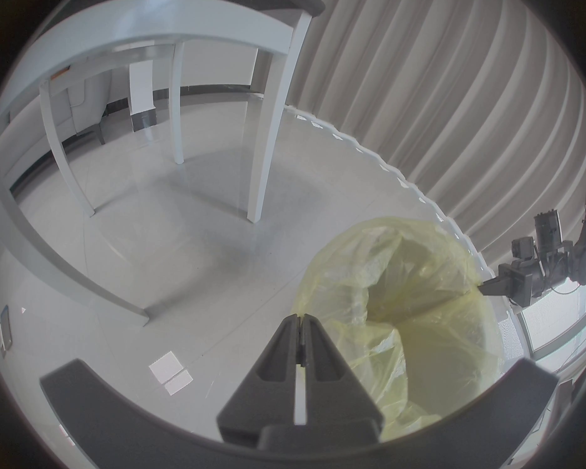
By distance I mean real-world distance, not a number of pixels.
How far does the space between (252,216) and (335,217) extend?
0.881ft

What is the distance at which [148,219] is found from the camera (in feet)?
1.072

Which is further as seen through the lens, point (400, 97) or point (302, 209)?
point (400, 97)

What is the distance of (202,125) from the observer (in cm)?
69.1

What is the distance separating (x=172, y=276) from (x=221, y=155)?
0.481m

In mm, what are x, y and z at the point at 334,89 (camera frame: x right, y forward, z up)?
(317, 980, 1129)

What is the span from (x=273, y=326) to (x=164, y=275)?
0.243 meters

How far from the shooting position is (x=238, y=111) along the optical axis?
0.949 meters

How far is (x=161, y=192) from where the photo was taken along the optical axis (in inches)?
15.17

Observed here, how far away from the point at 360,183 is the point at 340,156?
0.261 m

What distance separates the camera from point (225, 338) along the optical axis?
0.246 metres

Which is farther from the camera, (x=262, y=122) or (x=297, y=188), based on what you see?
(x=297, y=188)

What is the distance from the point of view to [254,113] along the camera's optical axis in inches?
39.05

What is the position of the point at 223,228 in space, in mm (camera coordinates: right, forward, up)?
(-169, 379, 15)

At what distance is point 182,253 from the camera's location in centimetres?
31.3

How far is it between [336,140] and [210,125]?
0.829 meters

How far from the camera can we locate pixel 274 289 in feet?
1.077

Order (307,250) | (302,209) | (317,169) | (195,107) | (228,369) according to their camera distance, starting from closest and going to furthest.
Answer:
(228,369), (307,250), (302,209), (317,169), (195,107)

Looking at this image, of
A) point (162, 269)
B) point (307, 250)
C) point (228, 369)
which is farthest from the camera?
point (307, 250)

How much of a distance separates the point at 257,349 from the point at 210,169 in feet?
1.765

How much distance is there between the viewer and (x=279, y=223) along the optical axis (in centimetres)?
43.9

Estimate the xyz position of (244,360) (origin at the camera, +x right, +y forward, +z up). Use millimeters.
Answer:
(-84, 232, -218)

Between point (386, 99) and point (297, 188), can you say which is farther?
point (386, 99)
